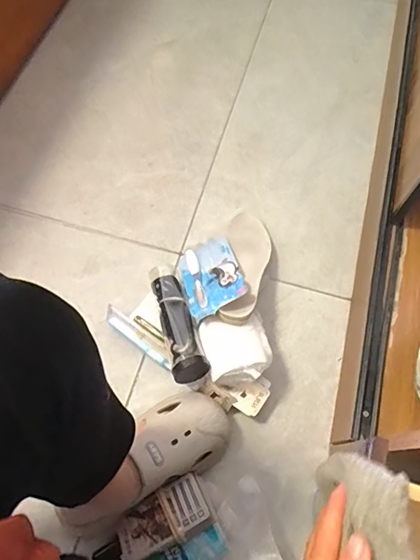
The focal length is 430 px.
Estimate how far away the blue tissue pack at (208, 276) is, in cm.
66.4
